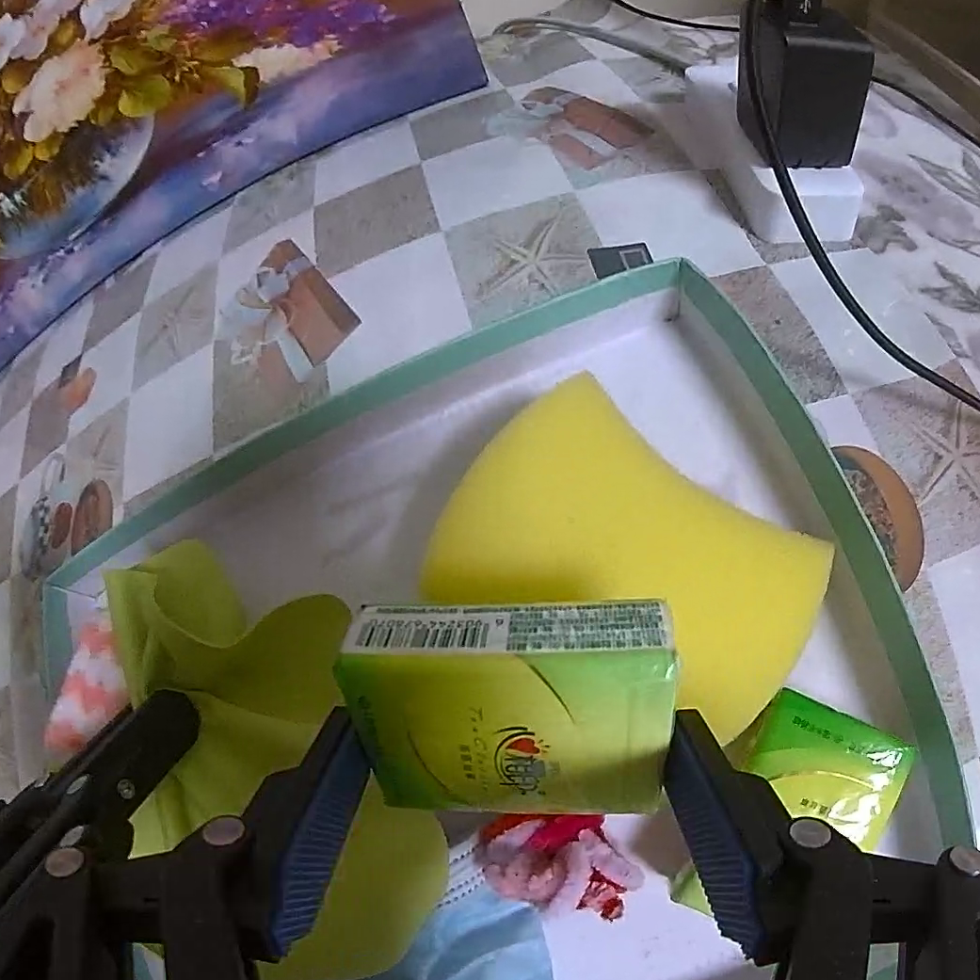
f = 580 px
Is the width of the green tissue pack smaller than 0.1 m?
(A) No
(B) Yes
(B)
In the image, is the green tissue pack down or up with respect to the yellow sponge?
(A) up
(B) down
(B)
